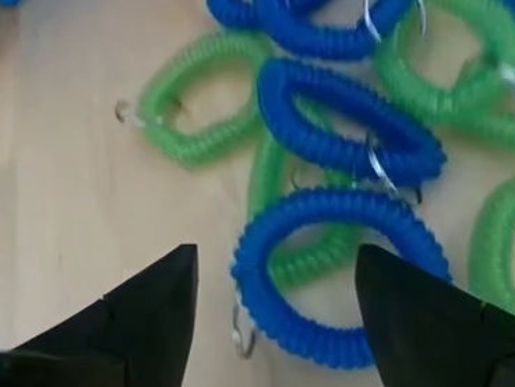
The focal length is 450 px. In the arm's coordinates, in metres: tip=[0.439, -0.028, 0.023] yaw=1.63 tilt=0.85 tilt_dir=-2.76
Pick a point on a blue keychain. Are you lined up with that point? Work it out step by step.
Blue keychain: at (339, 277)
Going straight down, the gripper lands at: (302, 289)
Gap right in the image ≈ 0.010 m
Gap up in the image ≈ 0.003 m
Image right, in the arm's axes = (cos(yaw), sin(yaw)) = (cos(1.63), sin(1.63)) = (-0.059, 0.998)
Image up, in the arm's axes = (-sin(yaw), cos(yaw)) = (-0.998, -0.059)
Move = gap right * image right + gap up * image up = 0.010 * (-0.059, 0.998) + 0.003 * (-0.998, -0.059) = (-0.004, 0.010) m
Target = tip + move = (0.439, -0.028) + (-0.004, 0.010) = (0.435, -0.018) m
Length of the move = sqrt((-0.004)^2 + 0.010^2) = 0.011 m
Lined up (within 0.02 m)? 0.011 < 0.02, so yes
